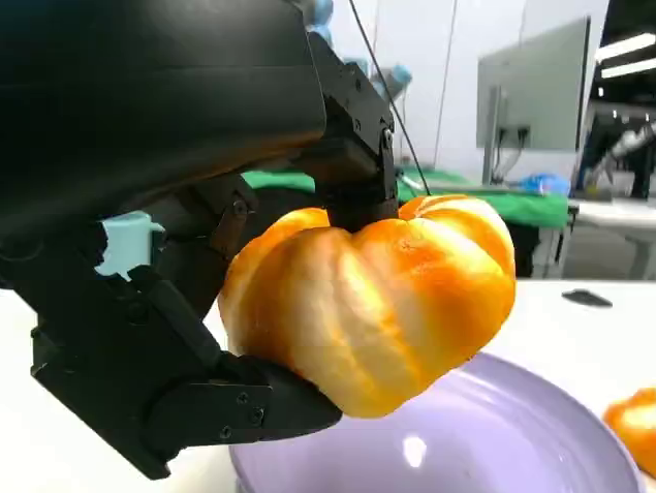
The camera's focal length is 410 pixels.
Question: What distance separates the surface at x=512, y=58 from the purple plate at x=493, y=454 (cm)? Roughly is fine. Number only.
Answer: 152

Question: Distance from camera: which is greater, the surface at x=578, y=378 or the purple plate at x=493, y=454?
Answer: surface at x=578, y=378

Question: distance from camera to the surface at x=584, y=297 (cm)? Roughly is fine. Number only.
Answer: 54

Question: Checking: how far is the surface at x=436, y=131 from the surface at x=584, y=297 (cm)? Roughly is fine. Number only.
Answer: 181

Question: Could you work out the distance between the surface at x=578, y=378 and the surface at x=606, y=227 (cm)? Roughly is fine. Number only.
Answer: 83

Question: Compare the surface at x=417, y=408 with the surface at x=512, y=58: which one is closer to the camera?
Answer: surface at x=417, y=408

Question: Tell me the distance from the viewpoint to the surface at x=606, y=227. Give it in cm. Roughly is fine. Number only.
Answer: 98

